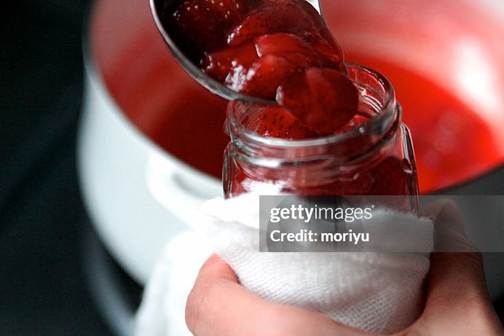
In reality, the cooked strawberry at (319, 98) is 2.8cm wide.
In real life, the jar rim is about 5.5cm long.
